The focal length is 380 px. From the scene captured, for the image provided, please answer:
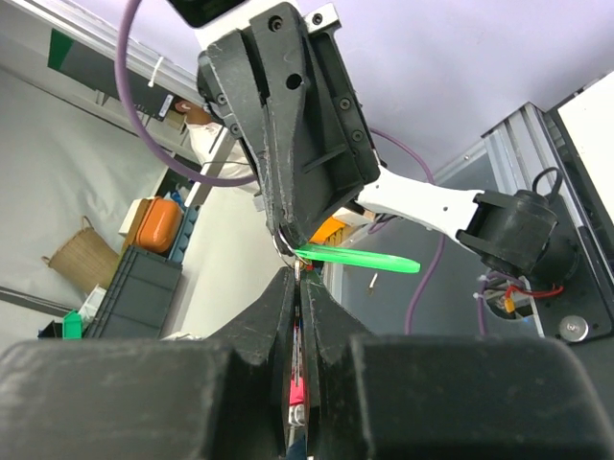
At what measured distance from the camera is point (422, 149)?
0.709 m

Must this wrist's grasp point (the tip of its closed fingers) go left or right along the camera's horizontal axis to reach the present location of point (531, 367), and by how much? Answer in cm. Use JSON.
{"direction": "right", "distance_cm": 2.2}

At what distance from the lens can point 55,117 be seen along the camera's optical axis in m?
2.698

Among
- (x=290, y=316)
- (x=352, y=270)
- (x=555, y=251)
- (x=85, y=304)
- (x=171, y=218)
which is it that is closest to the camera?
(x=290, y=316)

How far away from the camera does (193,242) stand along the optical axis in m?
2.503

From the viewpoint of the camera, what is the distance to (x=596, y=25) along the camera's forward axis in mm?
506

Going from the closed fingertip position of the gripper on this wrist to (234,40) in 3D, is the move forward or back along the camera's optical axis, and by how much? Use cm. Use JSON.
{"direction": "forward", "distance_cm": 3.7}

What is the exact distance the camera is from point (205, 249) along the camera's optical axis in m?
2.530

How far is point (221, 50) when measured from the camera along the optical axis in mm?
189

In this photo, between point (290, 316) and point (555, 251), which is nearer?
point (290, 316)

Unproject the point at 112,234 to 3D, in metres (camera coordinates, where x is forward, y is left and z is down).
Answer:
(2.531, 1.296, 0.038)

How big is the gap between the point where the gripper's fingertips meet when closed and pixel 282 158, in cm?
4.9

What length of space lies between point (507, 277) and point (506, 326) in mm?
64

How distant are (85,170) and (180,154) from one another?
694 mm

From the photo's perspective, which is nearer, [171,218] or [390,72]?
[390,72]

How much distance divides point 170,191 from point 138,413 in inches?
119.88

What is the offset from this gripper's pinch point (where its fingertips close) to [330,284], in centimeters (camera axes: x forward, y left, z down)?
(78.6, -6.6, 11.8)

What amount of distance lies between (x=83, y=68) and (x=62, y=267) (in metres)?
1.620

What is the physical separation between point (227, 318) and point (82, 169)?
1.482 m

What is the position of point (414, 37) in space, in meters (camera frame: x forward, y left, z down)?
(0.541, -0.159, -0.276)

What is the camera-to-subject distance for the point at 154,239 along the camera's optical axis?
7.491 ft

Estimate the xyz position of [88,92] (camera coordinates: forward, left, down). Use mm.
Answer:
(2701, 1562, -985)

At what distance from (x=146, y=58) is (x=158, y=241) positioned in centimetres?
185.1

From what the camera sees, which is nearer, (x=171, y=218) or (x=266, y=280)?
(x=171, y=218)

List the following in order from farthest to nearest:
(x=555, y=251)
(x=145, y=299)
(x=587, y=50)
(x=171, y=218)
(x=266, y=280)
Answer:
1. (x=266, y=280)
2. (x=171, y=218)
3. (x=145, y=299)
4. (x=587, y=50)
5. (x=555, y=251)

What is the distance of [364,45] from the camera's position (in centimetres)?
55.6

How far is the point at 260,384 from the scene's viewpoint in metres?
0.047
